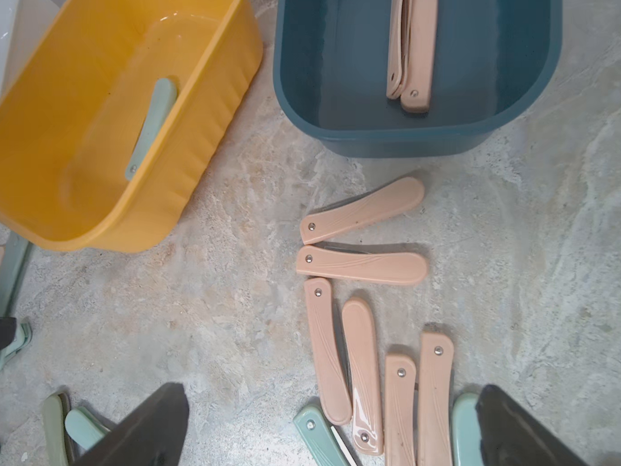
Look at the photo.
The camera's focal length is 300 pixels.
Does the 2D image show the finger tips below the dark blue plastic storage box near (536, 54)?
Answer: yes
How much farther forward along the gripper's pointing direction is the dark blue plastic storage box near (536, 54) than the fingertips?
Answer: 5.3 in
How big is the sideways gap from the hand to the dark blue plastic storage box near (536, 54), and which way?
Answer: 4.6 in right
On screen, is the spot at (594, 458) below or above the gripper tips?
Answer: below
